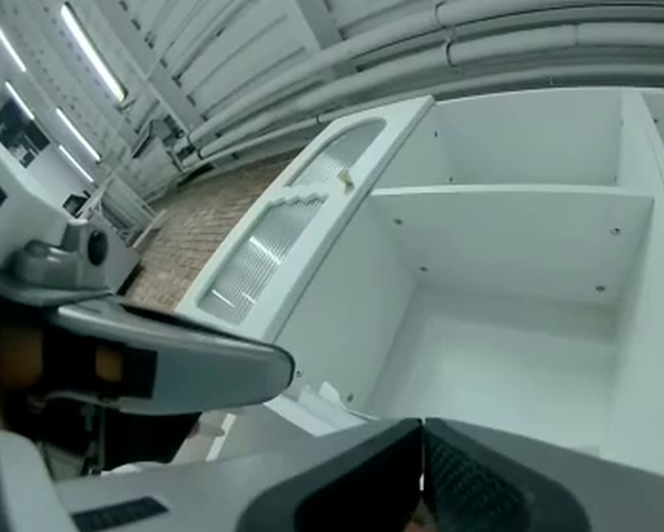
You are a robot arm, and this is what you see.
The real-world distance between the point at <279, 386> and the point at <327, 75> is approximately 1.682 m.
Between the point at <279, 386> and the point at <422, 283>, the one that comes first in depth is the point at <279, 386>.
Relative to the camera, the point at <327, 75> sits at a depth of 1.430 m.
The point at <382, 81> lies at roughly 1.181 m from the camera.
